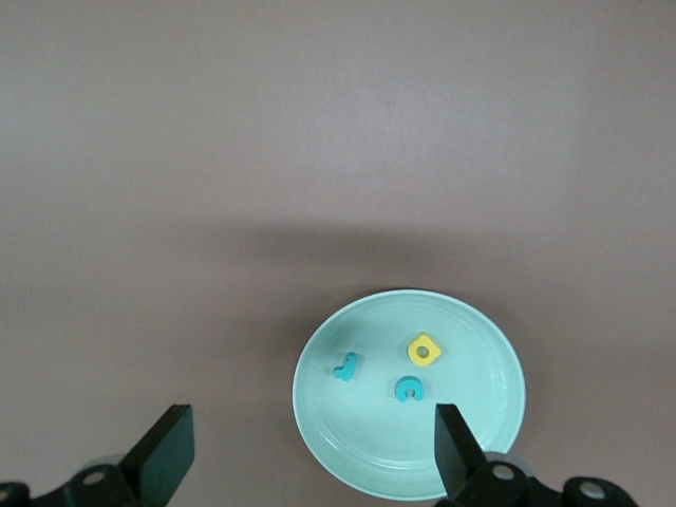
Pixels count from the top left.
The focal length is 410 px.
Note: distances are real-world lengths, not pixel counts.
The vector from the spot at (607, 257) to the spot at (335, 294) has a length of 23.2 centimetres.
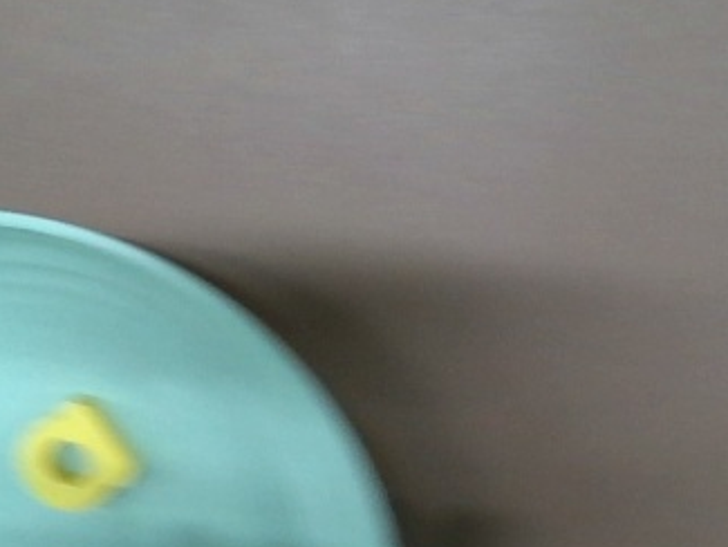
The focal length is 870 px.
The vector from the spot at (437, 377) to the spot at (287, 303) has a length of 4.2 centimetres.
